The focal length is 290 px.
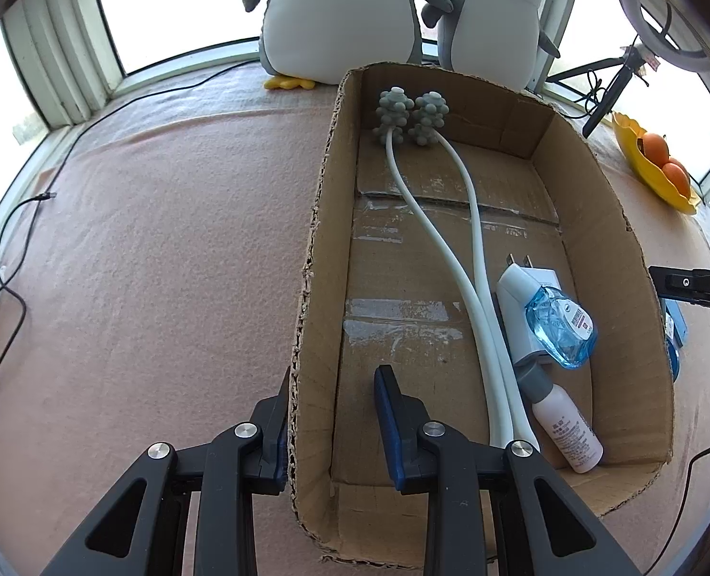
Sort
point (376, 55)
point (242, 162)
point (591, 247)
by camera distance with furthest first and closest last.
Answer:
point (376, 55) → point (242, 162) → point (591, 247)

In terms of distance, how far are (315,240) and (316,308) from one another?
0.021 m

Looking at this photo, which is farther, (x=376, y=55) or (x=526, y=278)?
(x=376, y=55)

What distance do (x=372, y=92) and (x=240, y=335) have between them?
0.186m

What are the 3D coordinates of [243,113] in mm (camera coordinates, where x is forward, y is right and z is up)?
(231, -103, 166)

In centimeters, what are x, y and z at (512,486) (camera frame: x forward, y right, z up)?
(5.3, 4.0, -4.8)

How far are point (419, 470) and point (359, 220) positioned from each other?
0.451ft

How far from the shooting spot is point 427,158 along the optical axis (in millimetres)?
197

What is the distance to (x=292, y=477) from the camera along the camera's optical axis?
2.39 inches

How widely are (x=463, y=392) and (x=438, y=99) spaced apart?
179 mm

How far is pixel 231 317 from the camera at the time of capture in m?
0.144

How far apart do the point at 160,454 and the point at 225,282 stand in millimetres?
108

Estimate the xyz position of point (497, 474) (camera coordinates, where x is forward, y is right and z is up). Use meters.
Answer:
(0.062, 0.039, -0.050)

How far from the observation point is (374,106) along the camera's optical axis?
0.192 meters

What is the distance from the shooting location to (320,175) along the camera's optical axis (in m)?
0.104

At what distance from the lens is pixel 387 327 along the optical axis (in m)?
0.141

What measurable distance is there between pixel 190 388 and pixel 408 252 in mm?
137

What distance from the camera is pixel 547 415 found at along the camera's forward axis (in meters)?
0.108

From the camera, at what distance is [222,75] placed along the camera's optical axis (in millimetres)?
289

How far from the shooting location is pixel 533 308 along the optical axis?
0.109m

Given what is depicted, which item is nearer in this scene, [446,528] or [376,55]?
[446,528]

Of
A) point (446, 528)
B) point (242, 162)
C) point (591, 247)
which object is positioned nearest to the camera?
point (446, 528)

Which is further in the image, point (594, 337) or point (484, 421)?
point (484, 421)
